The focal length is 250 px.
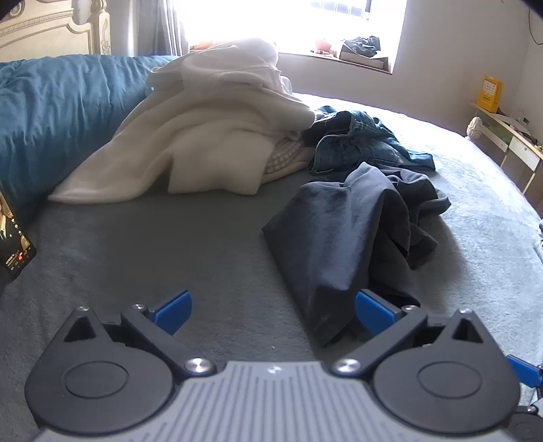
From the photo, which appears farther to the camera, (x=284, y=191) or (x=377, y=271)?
(x=284, y=191)

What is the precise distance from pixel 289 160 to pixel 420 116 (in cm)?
159.0

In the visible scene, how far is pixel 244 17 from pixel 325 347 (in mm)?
2202

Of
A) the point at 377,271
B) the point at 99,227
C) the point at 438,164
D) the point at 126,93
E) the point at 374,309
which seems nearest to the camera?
the point at 374,309

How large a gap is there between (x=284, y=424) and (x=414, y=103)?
6.373 ft

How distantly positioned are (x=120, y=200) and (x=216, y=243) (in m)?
0.217

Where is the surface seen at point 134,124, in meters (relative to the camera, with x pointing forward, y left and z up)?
(0.443, 0.301, 0.225)

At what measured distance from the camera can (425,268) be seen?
33.6 centimetres

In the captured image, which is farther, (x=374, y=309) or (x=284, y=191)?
(x=284, y=191)

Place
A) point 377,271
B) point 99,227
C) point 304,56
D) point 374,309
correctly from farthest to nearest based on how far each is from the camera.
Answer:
1. point 304,56
2. point 99,227
3. point 377,271
4. point 374,309

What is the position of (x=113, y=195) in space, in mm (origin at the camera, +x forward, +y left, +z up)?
(392, 297, 64)

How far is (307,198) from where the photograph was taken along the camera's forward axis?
34.9 centimetres

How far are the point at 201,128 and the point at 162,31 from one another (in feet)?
4.212

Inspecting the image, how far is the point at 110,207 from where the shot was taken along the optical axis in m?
0.380

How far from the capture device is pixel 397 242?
278 mm

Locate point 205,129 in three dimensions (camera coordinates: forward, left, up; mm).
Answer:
(401, 121, 174)

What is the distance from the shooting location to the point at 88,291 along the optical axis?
10.43 inches

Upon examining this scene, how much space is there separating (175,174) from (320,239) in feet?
0.868

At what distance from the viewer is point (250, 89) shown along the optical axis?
403 mm

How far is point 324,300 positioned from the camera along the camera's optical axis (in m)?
0.260

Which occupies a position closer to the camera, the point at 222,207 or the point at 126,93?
the point at 222,207

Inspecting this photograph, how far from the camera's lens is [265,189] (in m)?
0.442

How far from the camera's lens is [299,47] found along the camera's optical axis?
5.112 ft
